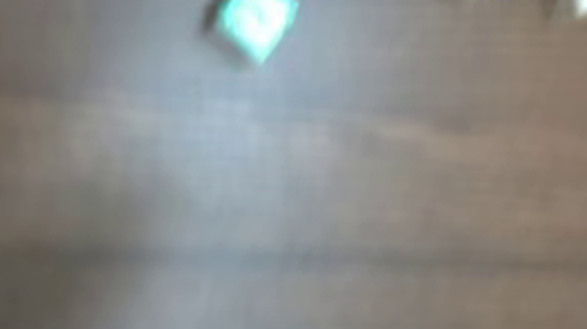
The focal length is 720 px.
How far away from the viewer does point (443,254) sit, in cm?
41.3
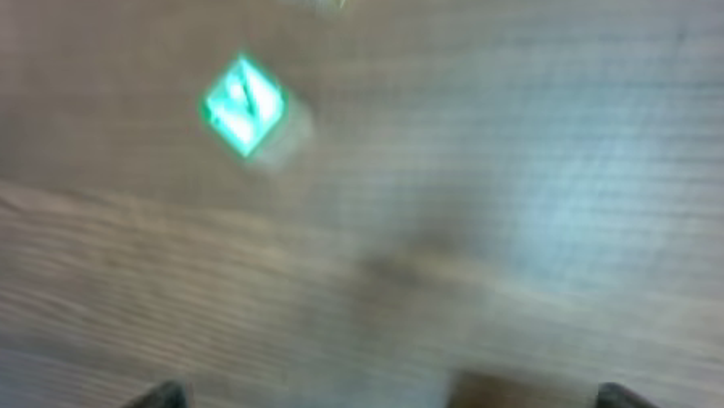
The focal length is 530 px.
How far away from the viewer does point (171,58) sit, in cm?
24.7
